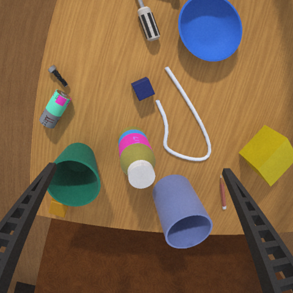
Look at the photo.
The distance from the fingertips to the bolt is 22 centimetres.
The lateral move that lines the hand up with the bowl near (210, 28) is 10 centimetres to the right.
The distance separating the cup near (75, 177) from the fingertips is 23 centimetres.
